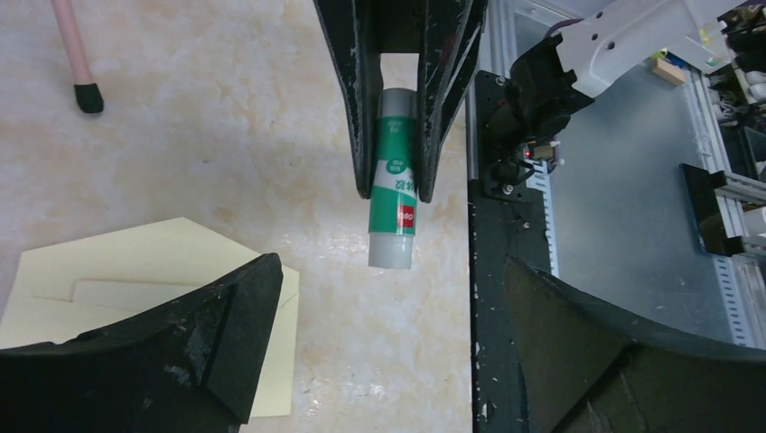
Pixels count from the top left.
Find the depth of the green-and-white glue stick.
(A) 3.1 inches (B) 6.1 inches (C) 12.0 inches
B

Say whether the envelope is less than 20 inches from the pincer tips.
(A) No (B) Yes
B

What lateral correction lines the TCP up with the green-and-white glue stick in inches?
0.1 inches to the right

